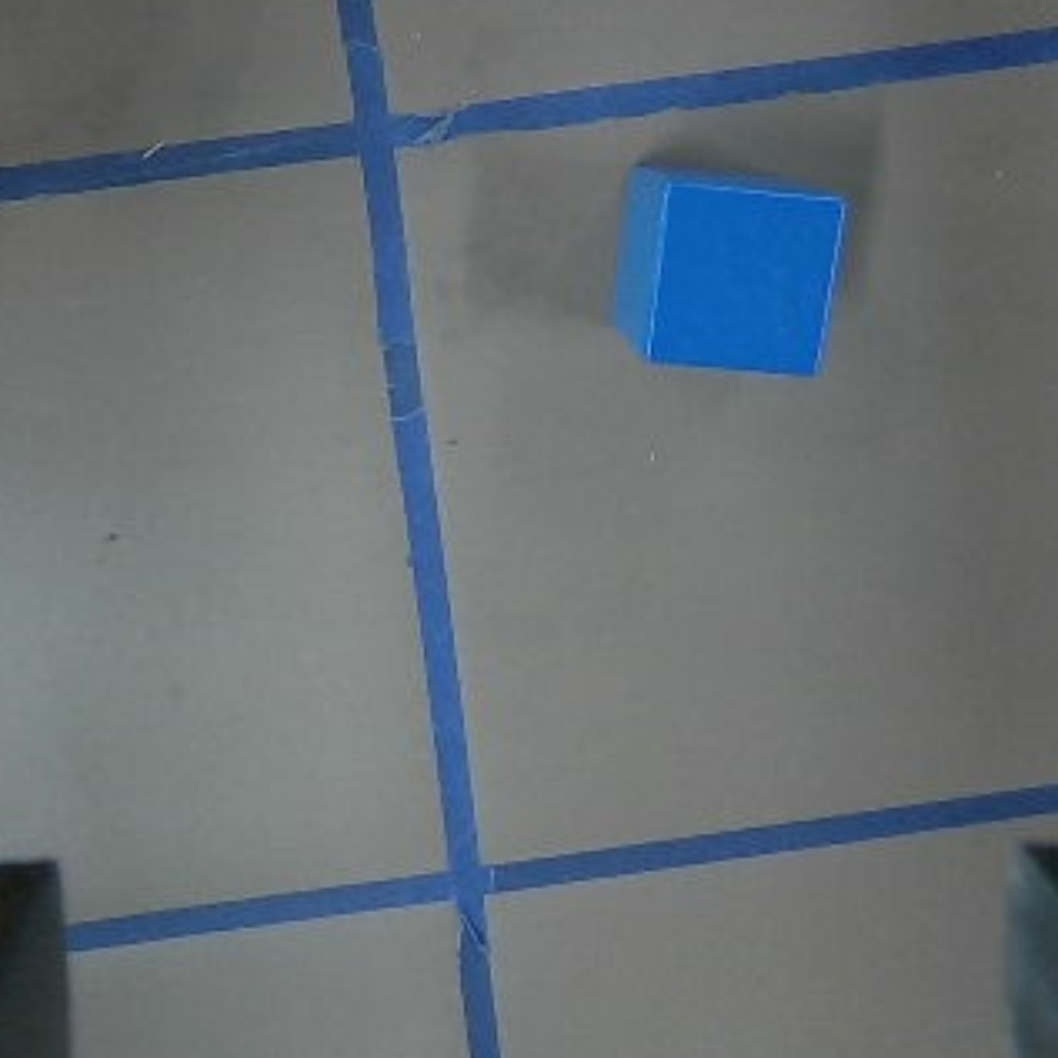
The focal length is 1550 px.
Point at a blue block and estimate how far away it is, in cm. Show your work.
Location: (732, 258)
Endpoints: (719, 365), (740, 180)
Apparent size = sqrt((740 - 719)**2 + (365 - 180)**2) = 186 px
Physical size ~ 5.0 cm
Depth = focal length * physical size / apparent size = 1550 * 5.0 / 186 = 41.7 cm
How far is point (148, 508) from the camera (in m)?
0.467
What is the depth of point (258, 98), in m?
0.445
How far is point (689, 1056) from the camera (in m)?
0.511
